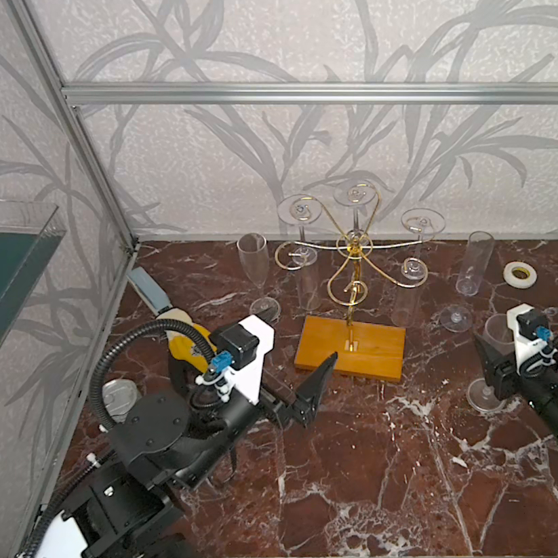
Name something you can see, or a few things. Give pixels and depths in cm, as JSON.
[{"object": "front-centre clear wine glass", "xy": [479, 245], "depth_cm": 91.5}, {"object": "back-right clear wine glass", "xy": [423, 223], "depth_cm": 80.2}, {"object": "front-left clear wine glass", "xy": [253, 247], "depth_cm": 94.2}, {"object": "back-centre clear wine glass", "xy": [359, 195], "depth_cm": 82.6}, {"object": "white tape roll", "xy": [518, 274], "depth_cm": 115.9}, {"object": "back-left clear wine glass", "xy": [300, 211], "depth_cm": 80.1}]
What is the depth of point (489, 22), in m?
0.894
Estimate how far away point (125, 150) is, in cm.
108.2
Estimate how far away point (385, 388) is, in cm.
97.7
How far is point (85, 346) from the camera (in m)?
1.091
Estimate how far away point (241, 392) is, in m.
0.526
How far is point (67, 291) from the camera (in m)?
1.024
